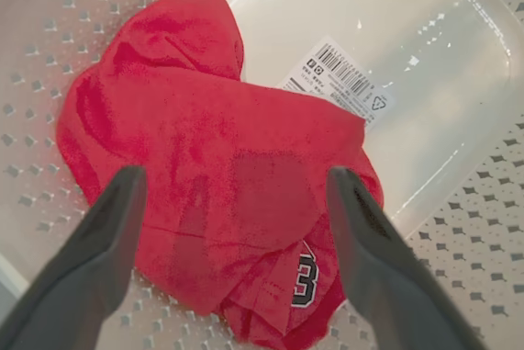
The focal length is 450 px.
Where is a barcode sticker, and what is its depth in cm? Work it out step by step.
Position in the image: (327, 75)
Opposite edges: (302, 60), (373, 124)
Apparent span = √((373 - 302)² + (124 - 60)²) = 96 px
Physical span ≈ 6.2 cm
Depth = focal length · physical span / apparent span = 450 · 6.2 / 96 = 29.1 cm
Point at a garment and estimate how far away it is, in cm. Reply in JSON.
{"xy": [237, 144], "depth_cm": 23.7}
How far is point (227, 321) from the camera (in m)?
0.24
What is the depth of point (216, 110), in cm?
23.4
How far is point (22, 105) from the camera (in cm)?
18.1
